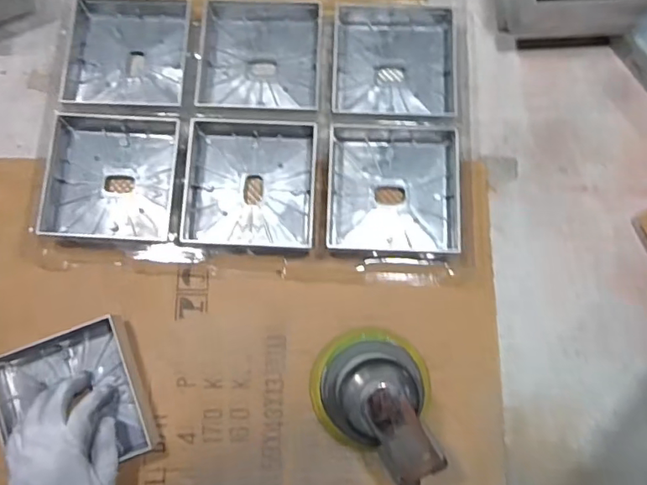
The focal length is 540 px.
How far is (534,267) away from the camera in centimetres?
59.4

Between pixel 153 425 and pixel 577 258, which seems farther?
pixel 577 258

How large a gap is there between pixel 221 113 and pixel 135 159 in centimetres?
10.9

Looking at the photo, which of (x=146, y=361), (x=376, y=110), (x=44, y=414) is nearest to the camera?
(x=44, y=414)

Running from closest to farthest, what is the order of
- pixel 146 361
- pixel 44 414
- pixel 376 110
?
pixel 44 414
pixel 146 361
pixel 376 110

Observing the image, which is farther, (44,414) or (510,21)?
(510,21)

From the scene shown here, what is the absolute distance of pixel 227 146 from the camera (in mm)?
592

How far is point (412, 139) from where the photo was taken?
0.60 meters

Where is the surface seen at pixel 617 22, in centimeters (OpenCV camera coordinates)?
(31.6, -23.8, 59.2)

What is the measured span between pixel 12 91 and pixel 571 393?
0.71m

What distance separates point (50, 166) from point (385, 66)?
39.0 cm

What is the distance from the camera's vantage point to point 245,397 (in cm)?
55.9

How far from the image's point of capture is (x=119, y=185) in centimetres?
58.9

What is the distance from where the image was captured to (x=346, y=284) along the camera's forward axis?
0.57 m

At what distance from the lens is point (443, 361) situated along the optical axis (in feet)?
1.85

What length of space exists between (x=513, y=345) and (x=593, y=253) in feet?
0.45

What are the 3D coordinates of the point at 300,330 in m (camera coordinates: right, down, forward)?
(-0.024, 0.092, 0.569)

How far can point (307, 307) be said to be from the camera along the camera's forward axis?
572 millimetres

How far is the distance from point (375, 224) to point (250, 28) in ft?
0.91

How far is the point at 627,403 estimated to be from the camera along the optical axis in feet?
1.86

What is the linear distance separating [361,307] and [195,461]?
229 mm

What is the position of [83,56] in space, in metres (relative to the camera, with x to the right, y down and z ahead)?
(-0.281, -0.218, 0.618)

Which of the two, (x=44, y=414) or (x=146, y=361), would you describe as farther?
(x=146, y=361)
